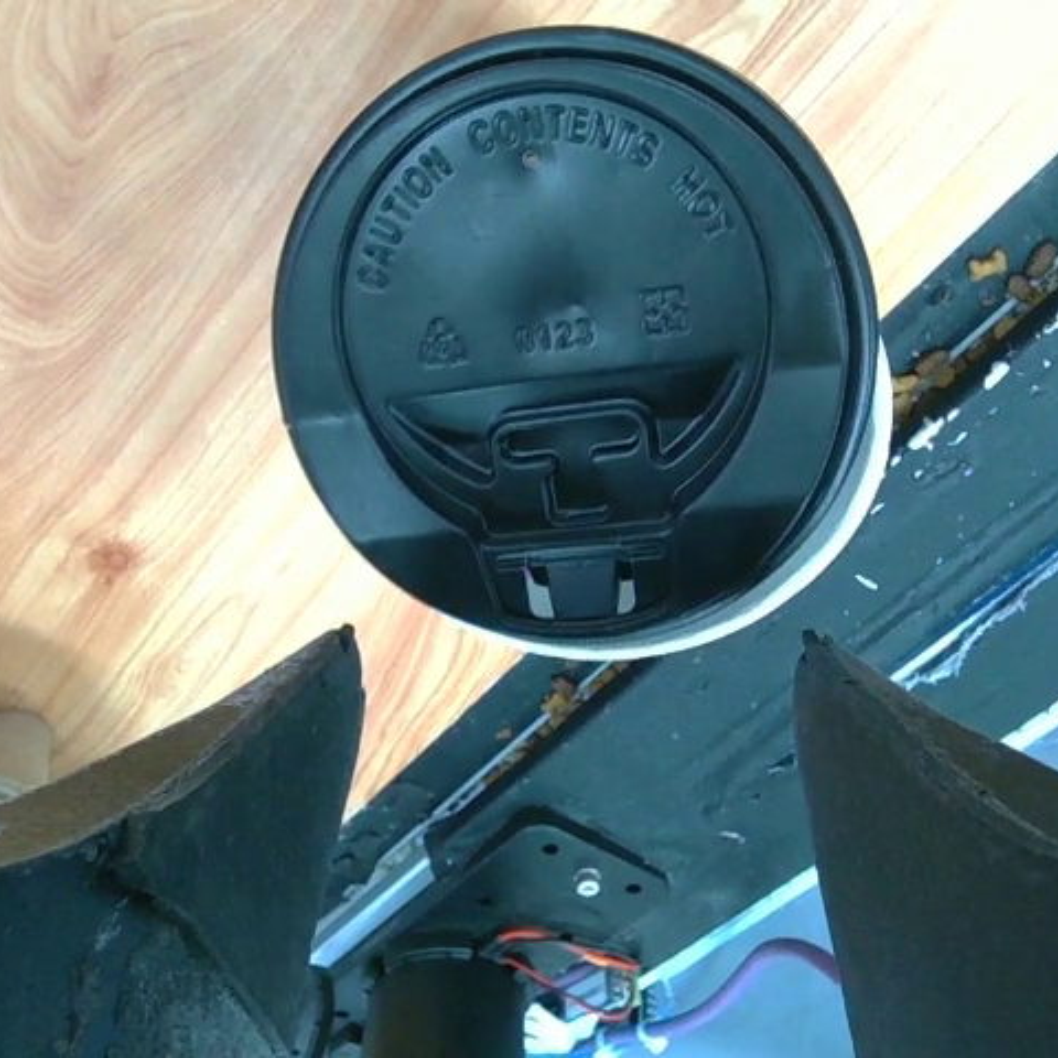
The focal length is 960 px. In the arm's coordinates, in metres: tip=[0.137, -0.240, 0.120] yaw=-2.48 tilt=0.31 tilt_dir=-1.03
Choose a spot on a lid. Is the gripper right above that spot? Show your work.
Lid: pixel (578, 340)
Where the gripper would land: (576, 649)
Offset right in the picture ~ 0.000 m
Offset up in the picture ~ 0.047 m
Picture right, in the arm's axes = (cos(yaw), sin(yaw)) = (cos(-2.48), sin(-2.48)) = (-0.789, -0.614)
Picture up, in the arm's axes = (-sin(yaw), cos(yaw)) = (0.614, -0.789)
Move = offset right * picture right + offset up * picture up = 0.000 * (-0.789, -0.614) + 0.047 * (0.614, -0.789) = (0.029, -0.037) m
Goal = tip + move = (0.137, -0.240) + (0.029, -0.037) = (0.166, -0.277) m
Distance to move = sqrt(0.029**2 + (-0.037)**2) = 0.047 m
Lined up (within 0.02 m)? 0.047 >= 0.02, so no
